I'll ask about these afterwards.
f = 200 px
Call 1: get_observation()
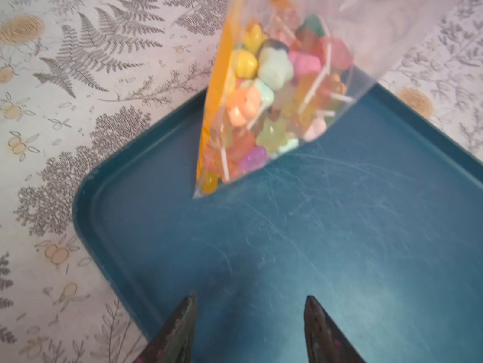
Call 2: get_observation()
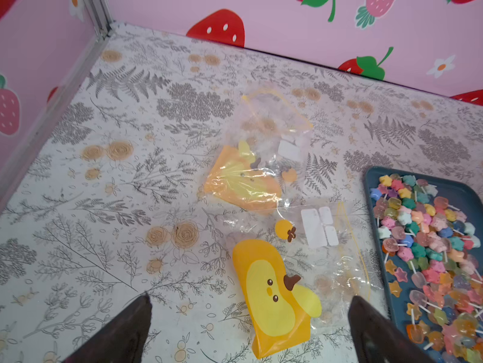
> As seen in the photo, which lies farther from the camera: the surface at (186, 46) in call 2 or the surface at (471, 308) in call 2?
the surface at (186, 46) in call 2
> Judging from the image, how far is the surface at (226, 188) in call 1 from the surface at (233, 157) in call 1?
about 3.5 centimetres
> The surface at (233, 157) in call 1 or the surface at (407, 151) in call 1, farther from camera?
the surface at (407, 151) in call 1
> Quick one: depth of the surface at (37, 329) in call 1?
about 13.1 centimetres
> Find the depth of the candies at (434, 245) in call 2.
about 31.0 centimetres
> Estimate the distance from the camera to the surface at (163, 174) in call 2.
about 34.0 centimetres
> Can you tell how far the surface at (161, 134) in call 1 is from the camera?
about 17.7 centimetres
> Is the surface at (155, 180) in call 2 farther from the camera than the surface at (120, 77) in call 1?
yes
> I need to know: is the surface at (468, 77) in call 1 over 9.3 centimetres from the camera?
yes
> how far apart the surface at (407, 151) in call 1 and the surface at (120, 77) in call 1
about 27.1 centimetres
